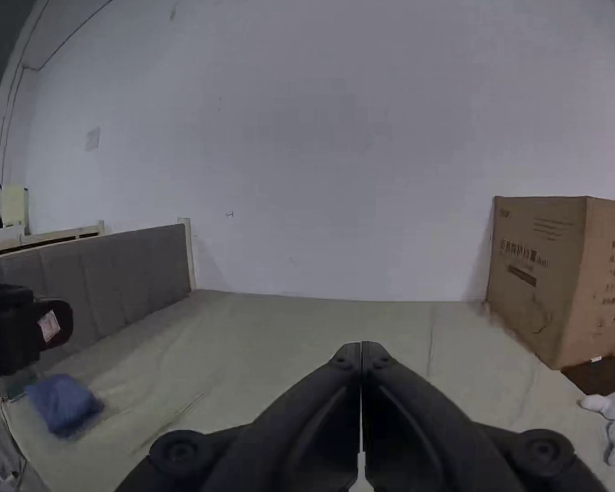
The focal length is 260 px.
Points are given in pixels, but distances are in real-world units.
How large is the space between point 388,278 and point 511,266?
532 millimetres

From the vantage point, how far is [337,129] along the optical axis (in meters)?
1.061

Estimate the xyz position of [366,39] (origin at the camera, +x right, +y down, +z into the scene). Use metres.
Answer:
(0.227, -0.966, 0.943)

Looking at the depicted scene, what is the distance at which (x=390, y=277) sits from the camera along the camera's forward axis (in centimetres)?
110.6

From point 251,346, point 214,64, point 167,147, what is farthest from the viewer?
point 167,147

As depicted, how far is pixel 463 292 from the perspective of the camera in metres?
1.027

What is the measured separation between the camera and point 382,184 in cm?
105.2

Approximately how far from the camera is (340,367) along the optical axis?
88mm

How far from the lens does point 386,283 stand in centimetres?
111.6

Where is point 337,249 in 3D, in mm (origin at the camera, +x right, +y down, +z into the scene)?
(134, 16, 1150)

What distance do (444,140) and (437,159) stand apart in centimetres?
9.3

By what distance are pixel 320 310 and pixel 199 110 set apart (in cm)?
119.8

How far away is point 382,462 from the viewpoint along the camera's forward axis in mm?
67

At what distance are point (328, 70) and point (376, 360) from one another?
1262 mm

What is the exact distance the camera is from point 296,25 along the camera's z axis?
101.6cm

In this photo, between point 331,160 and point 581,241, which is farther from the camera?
point 331,160

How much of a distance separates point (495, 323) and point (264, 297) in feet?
3.319

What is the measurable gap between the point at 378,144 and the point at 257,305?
0.875 m

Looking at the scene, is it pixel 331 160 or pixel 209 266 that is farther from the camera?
pixel 209 266

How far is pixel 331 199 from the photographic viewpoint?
112.2 centimetres

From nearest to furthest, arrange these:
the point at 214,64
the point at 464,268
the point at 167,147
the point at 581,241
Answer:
the point at 581,241 → the point at 464,268 → the point at 214,64 → the point at 167,147

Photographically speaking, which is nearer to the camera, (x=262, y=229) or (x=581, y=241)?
(x=581, y=241)

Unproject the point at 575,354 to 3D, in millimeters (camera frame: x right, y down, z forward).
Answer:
(725, 324, 410)
